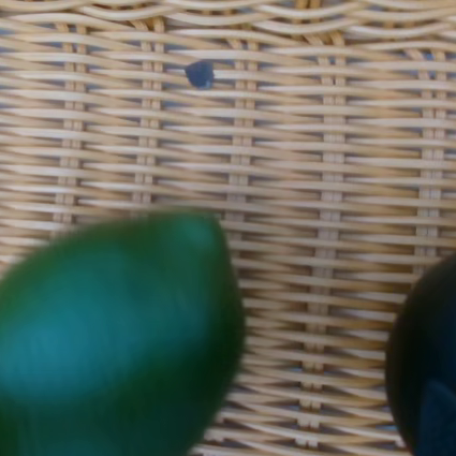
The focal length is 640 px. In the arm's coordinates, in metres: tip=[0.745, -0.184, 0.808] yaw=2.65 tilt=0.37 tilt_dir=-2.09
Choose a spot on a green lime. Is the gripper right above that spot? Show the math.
Green lime: pixel (93, 358)
Spot straight below the gripper: (173, 407)
Error right in the picture ≈ -0.015 m
Error up in the picture ≈ 0.011 m
Picture right, in the arm's axes = (cos(yaw), sin(yaw)) = (cos(2.65), sin(2.65)) = (-0.882, 0.472)
Picture up, in the arm's axes = (-sin(yaw), cos(yaw)) = (-0.472, -0.882)
Move = error right · picture right + error up · picture up = -0.015 · (-0.882, 0.472) + 0.011 · (-0.472, -0.882) = (0.008, -0.017) m
New position = tip + move = (0.745, -0.184) + (0.008, -0.017) = (0.753, -0.201) m
Distance to move = √(0.008² + (-0.017)²) = 0.019 m
Lined up (within 0.02 m)? 0.019 < 0.02, so yes
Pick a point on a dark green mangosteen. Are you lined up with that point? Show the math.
Dark green mangosteen: pixel (444, 348)
Spot straight below the gripper: (173, 407)
Error right in the picture ≈ 0.055 m
Error up in the picture ≈ 0.012 m
Picture right, in the arm's axes = (cos(yaw), sin(yaw)) = (cos(2.65), sin(2.65)) = (-0.882, 0.472)
Picture up, in the arm's axes = (-sin(yaw), cos(yaw)) = (-0.472, -0.882)
Move = error right · picture right + error up · picture up = 0.055 · (-0.882, 0.472) + 0.012 · (-0.472, -0.882) = (-0.054, 0.015) m
New position = tip + move = (0.745, -0.184) + (-0.054, 0.015) = (0.691, -0.169) m
Distance to move = √((-0.054)² + 0.015²) = 0.056 m
Lined up (within 0.02 m)? 0.056 ≥ 0.02, so no
